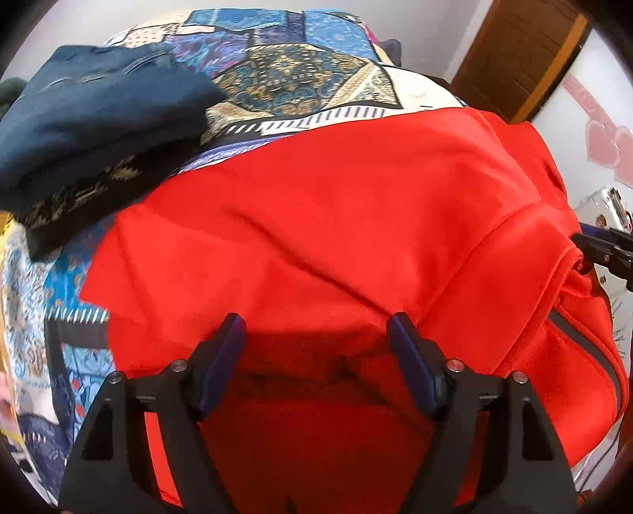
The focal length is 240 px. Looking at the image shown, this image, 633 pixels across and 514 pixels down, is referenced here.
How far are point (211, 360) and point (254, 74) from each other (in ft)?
0.980

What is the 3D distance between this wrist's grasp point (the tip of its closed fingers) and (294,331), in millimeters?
23

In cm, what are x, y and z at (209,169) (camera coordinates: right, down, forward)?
(-8.0, -6.5, 15.9)

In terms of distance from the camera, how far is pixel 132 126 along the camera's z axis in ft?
0.407

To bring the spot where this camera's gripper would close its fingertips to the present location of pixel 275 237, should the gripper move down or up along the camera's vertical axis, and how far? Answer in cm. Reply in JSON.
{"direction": "up", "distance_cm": 4.5}

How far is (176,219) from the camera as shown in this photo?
144mm

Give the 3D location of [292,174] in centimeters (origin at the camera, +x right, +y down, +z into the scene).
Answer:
(-1.7, -5.4, 15.2)

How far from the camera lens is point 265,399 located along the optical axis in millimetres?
100

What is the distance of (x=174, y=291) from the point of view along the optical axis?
0.394 ft

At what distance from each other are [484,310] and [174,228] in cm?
18.9

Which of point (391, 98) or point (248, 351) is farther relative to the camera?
point (391, 98)

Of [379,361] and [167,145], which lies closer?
[379,361]

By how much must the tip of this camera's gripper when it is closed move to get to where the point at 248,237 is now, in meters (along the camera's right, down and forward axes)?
(-0.039, -0.046, 0.004)

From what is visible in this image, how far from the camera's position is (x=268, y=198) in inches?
5.64

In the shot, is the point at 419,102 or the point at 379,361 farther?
the point at 419,102

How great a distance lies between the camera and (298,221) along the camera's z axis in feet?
0.438

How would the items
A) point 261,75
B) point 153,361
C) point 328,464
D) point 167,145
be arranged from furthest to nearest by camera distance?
point 261,75 → point 167,145 → point 153,361 → point 328,464

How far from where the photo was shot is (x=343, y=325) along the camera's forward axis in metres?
0.111

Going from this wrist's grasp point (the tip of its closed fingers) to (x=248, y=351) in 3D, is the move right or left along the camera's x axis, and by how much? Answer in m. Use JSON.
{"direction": "left", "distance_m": 0.034}

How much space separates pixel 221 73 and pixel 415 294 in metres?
0.336

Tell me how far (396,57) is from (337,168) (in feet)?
4.808

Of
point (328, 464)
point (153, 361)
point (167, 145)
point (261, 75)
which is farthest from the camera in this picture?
point (261, 75)

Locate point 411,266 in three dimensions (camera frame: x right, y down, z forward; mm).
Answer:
(50, 5, 123)

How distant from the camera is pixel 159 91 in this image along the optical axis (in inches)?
4.98

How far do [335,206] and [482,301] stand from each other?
97 millimetres

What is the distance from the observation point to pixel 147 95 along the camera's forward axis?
12.0 cm
